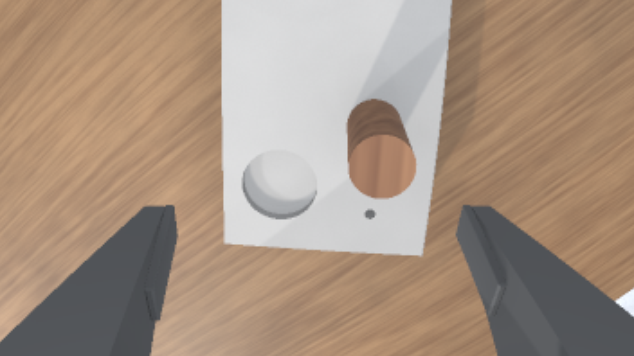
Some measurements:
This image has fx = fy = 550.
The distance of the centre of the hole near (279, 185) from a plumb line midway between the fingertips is 0.04 m.
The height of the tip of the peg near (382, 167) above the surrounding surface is 0.04 m.
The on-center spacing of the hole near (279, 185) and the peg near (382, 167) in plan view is 0.04 m.
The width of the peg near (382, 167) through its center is 0.02 m.
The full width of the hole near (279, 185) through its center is 0.03 m.
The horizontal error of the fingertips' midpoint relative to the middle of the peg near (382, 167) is 0.02 m.
